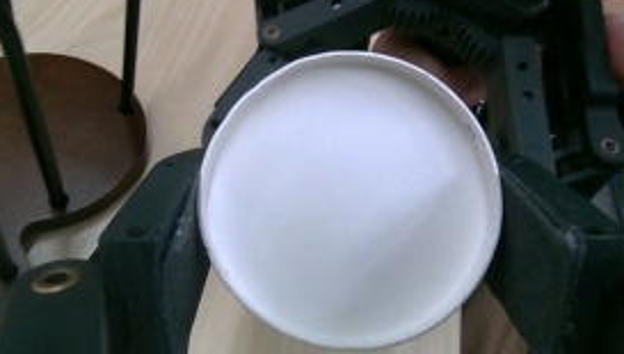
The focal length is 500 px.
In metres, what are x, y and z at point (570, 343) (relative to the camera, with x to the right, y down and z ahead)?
(0.037, 0.024, 0.073)

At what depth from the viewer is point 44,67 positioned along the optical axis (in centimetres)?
26.2

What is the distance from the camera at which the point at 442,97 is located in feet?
0.281

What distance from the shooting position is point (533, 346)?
0.081m

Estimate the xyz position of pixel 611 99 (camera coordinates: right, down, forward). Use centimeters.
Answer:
(8.6, -2.2, 14.4)

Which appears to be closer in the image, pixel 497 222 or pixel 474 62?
pixel 497 222

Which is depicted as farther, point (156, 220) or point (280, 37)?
point (280, 37)

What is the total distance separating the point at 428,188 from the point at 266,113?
0.031 metres

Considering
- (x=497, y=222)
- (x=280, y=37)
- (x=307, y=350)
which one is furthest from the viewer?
(x=307, y=350)

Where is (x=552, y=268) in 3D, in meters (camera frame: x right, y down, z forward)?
(0.035, 0.013, 0.074)

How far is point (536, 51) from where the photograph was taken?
15.3 centimetres

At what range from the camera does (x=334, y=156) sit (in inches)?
3.37

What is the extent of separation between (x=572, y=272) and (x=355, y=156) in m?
0.037

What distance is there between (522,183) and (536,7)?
0.306ft

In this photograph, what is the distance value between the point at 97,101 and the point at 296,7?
14.8cm

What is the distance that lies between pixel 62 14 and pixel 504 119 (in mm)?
280

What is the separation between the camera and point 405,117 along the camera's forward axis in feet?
0.284

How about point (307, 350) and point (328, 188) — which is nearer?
point (328, 188)

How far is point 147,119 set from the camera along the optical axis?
27.6 cm

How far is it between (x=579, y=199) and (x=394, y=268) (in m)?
0.031

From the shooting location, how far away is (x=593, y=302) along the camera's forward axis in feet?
0.233

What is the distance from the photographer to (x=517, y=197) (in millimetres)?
84

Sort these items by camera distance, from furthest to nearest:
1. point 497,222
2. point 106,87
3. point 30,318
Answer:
point 106,87 → point 497,222 → point 30,318
